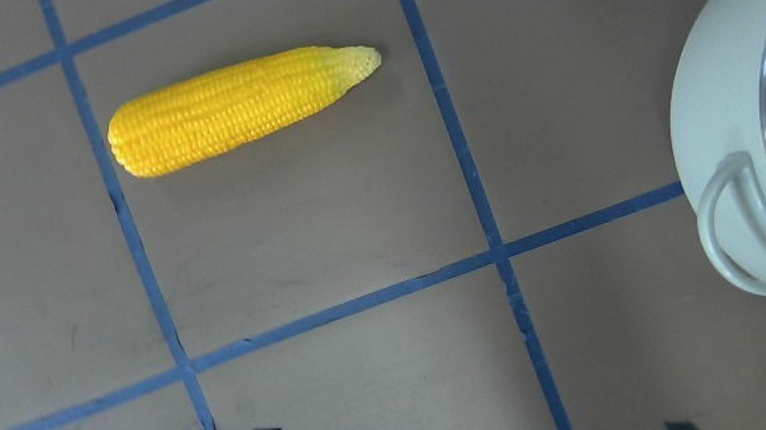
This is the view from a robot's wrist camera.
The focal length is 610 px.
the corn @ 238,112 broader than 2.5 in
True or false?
False
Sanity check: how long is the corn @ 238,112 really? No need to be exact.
In the real world, the longest dimension of the corn @ 238,112 is about 7 in.
